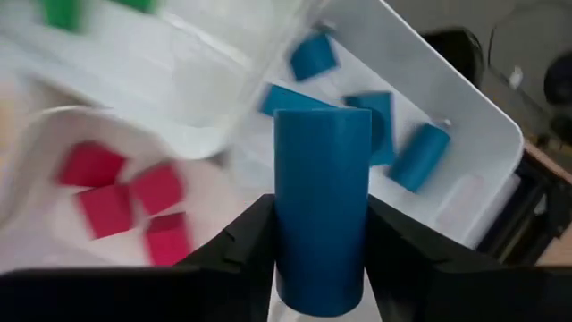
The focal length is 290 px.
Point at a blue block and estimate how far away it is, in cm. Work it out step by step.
Position in the image: (322, 210)
Edge pixels: (275, 211), (366, 211)
Size in pixels = 366 - 275 = 91 px
Physical size ~ 2.7 cm
Depth = focal length * physical size / size in pixels = 290 * 2.7 / 91 = 8.6 cm
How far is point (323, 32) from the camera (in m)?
0.228
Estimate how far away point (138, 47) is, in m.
0.214
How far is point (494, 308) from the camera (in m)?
0.044
